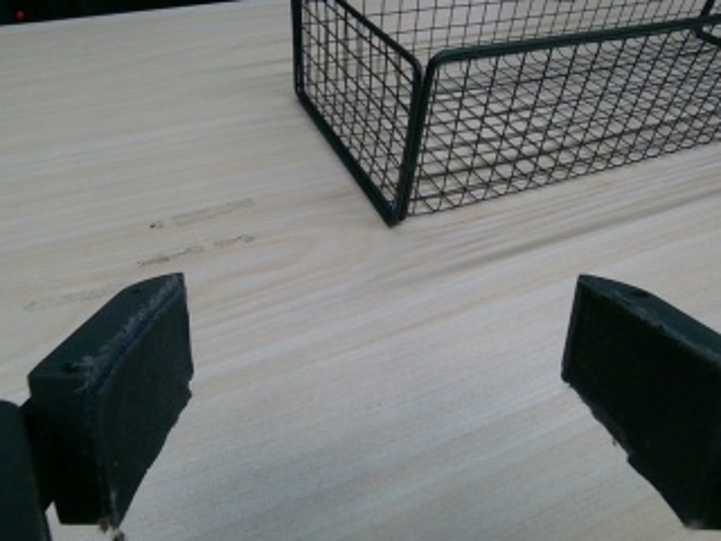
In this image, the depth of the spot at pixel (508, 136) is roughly 0.300m.
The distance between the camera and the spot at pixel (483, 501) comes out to 0.153m.
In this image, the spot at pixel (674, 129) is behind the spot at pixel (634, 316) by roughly 0.235m.
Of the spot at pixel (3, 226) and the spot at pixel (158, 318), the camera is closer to the spot at pixel (158, 318).
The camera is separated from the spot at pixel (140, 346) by 0.075m.
